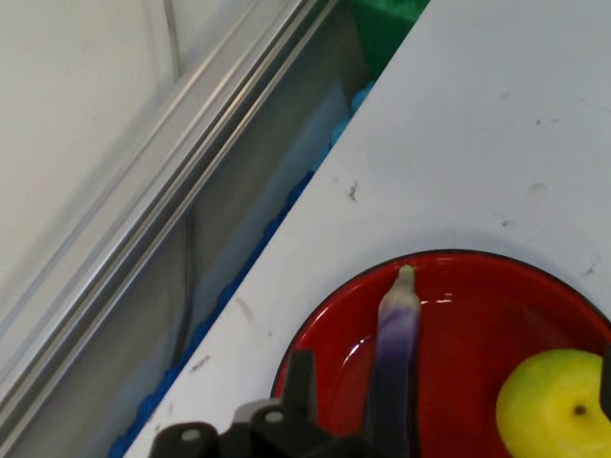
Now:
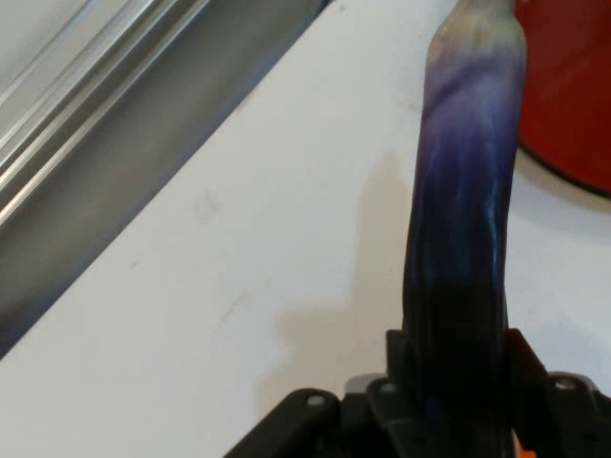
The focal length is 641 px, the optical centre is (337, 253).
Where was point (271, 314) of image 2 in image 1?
out of view
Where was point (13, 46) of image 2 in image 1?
out of view
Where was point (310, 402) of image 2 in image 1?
on the gripper
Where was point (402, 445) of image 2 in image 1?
on the gripper
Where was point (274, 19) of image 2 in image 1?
[133, 350]
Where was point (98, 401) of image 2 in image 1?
out of view
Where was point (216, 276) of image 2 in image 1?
out of view
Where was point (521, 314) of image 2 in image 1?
out of view
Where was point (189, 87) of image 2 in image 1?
[46, 448]
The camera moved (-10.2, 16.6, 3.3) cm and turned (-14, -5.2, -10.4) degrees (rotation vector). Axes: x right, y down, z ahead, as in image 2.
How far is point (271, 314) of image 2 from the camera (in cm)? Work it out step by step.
Same point in image 1: out of view, so can't triangulate
Depth by eye ≈ 44.0 cm
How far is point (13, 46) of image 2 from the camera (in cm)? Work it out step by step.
Same point in image 1: out of view, so can't triangulate
Depth by eye ≈ 55.6 cm
